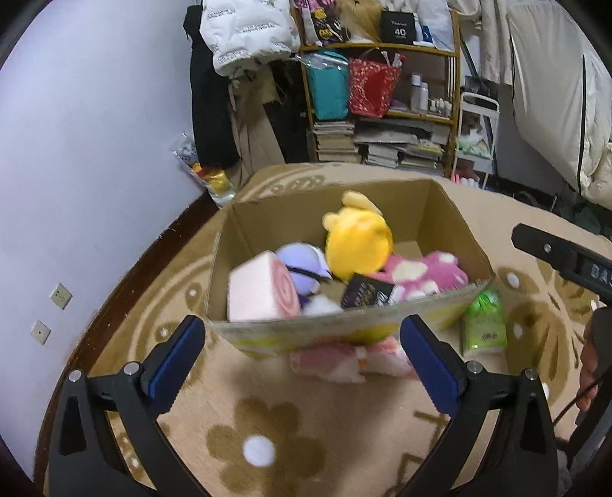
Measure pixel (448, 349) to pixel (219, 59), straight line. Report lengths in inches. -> 34.7 in.
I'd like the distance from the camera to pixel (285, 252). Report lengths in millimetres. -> 271 mm.
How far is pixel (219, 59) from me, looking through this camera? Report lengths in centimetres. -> 55.1 cm.
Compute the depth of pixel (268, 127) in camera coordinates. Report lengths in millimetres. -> 994 mm.
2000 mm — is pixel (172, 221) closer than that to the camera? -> Yes.
